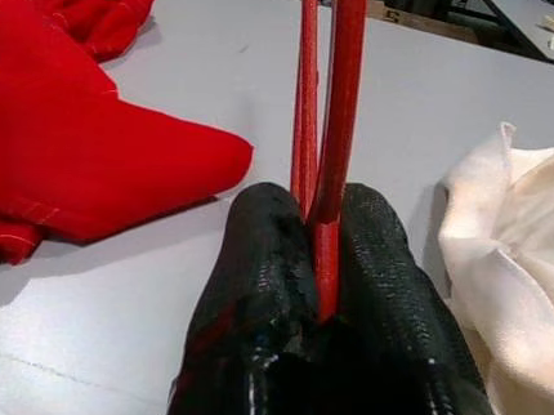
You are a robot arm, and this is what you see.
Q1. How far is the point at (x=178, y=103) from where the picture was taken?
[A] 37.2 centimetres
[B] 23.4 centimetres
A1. A

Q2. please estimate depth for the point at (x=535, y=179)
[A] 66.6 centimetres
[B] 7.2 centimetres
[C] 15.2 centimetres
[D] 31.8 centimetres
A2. D

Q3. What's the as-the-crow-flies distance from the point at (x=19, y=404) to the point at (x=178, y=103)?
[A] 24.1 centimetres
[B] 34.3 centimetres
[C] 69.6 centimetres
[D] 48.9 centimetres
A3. A

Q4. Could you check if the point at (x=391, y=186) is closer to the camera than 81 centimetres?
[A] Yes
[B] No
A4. A

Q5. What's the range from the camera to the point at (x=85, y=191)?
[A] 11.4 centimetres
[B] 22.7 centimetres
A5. B

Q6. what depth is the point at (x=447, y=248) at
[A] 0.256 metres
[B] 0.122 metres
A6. A

